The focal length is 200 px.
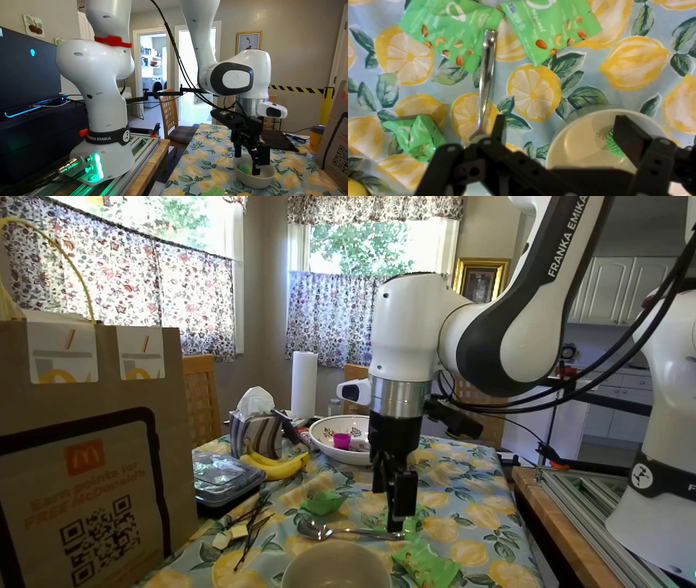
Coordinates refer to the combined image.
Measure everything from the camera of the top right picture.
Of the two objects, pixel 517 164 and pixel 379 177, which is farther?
pixel 379 177

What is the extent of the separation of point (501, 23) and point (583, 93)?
14.1cm

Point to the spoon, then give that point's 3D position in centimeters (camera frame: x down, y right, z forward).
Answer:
(487,67), at (-4.0, -4.6, 26.9)

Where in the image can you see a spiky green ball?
[612, 146]

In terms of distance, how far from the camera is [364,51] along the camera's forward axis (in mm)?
270

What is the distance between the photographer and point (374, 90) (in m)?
0.287

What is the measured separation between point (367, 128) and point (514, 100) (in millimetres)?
220

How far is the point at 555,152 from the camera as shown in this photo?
0.281 metres

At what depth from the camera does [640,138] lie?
0.126 metres

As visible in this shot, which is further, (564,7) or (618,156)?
(618,156)

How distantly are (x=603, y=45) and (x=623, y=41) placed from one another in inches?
0.98

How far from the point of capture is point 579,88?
0.272 meters

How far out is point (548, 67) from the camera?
26.6 cm

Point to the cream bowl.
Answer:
(574, 145)

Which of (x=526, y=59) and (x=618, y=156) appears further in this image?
(x=618, y=156)

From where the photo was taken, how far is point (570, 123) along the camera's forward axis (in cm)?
26.7

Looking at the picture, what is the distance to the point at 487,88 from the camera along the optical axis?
27.8 cm

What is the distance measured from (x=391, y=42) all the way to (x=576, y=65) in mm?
240

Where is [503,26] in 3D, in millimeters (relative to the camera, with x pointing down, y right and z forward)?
(-90, -23, 252)

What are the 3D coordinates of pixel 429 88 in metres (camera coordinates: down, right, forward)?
(-0.014, -0.129, 0.284)

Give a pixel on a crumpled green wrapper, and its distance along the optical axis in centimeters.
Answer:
[414, 136], 26.4 centimeters
